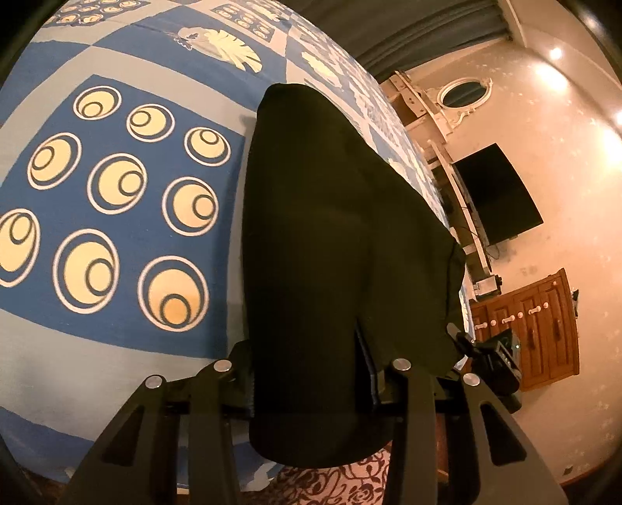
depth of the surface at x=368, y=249 5.8 inches
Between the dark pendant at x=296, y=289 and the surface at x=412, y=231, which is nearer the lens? not in view
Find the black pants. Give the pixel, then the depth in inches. x=331, y=241, 4.6 inches
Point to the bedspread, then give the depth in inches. x=116, y=248, 3.1 inches
